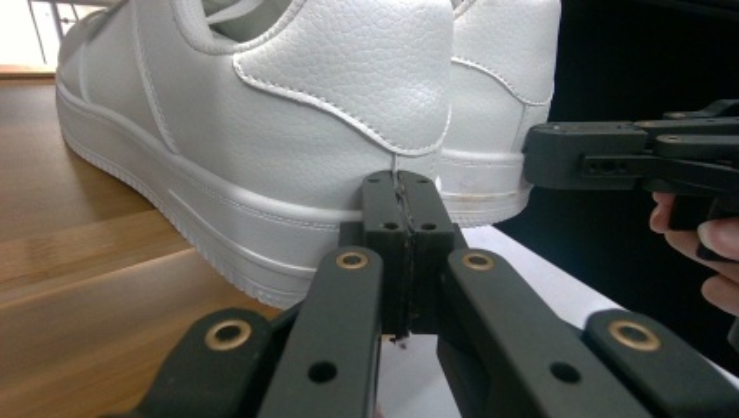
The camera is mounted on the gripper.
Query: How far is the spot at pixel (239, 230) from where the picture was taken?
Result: It's about 12.5 centimeters away.
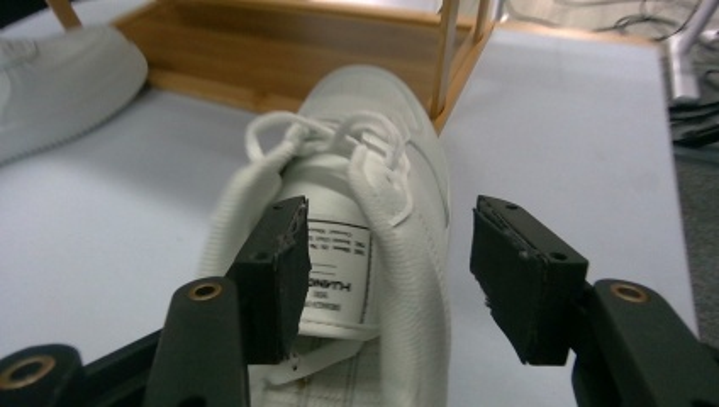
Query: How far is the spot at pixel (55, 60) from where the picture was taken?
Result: It's about 29.8 centimeters away.
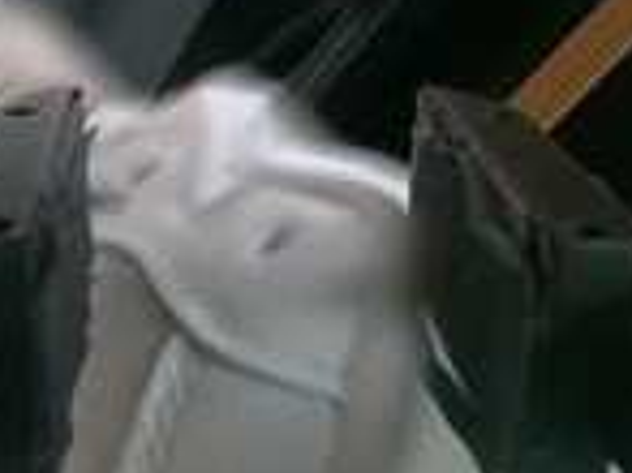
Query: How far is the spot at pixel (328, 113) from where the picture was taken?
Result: It's about 144.9 centimeters away.
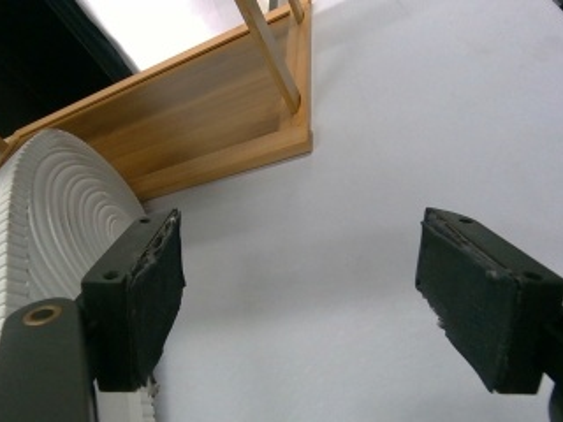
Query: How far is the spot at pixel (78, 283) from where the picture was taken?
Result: It's about 16.3 centimeters away.
